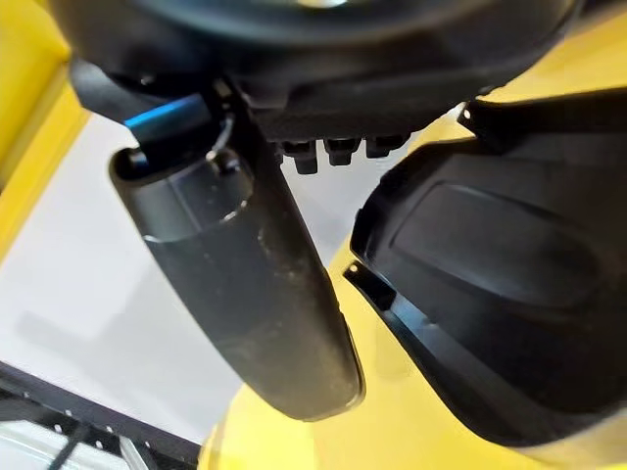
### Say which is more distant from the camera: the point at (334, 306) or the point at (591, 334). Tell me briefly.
The point at (591, 334) is further away.

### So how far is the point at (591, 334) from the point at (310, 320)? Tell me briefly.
That's roughly 0.102 m.

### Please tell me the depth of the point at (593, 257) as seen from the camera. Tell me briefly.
The camera is 0.111 m from the point at (593, 257).

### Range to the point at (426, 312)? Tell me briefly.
Depth: 0.142 m.

